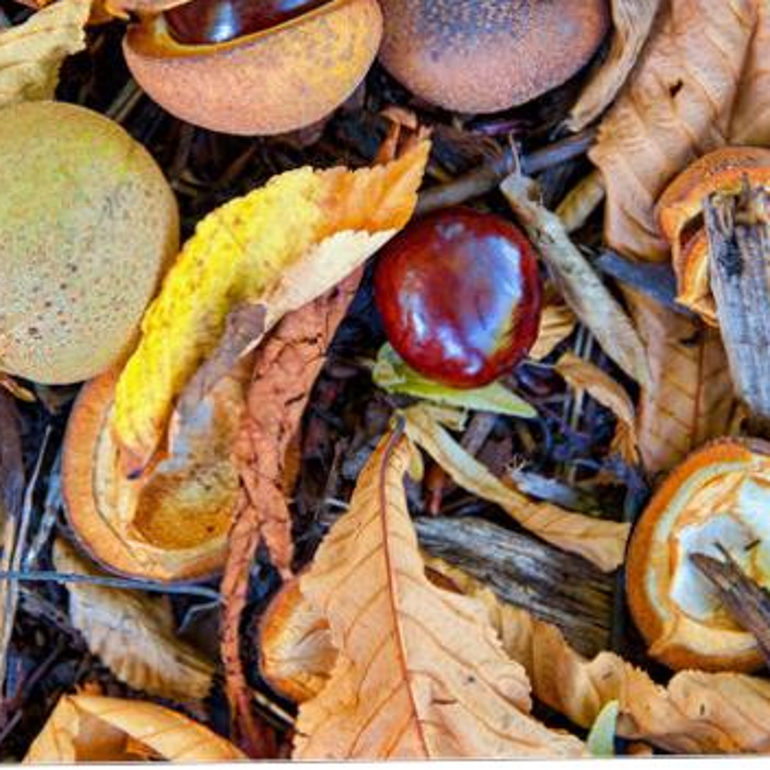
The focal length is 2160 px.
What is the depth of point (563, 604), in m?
0.393
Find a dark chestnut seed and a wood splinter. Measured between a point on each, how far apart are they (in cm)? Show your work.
Dark chestnut seed: at (460, 296), depth ≈ 38.3 cm
Wood splinter: at (757, 316), depth ≈ 38.8 cm
Gap across the image ≈ 5.4 cm
Depth gap = 38.8 - 38.3 = 0.5 cm
Total distance = sqrt(gap across the image^2 + depth gap^2) = sqrt(5.4^2 + 0.5^2) = 5.4 cm
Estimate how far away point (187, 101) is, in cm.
36.9
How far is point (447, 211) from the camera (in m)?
0.389
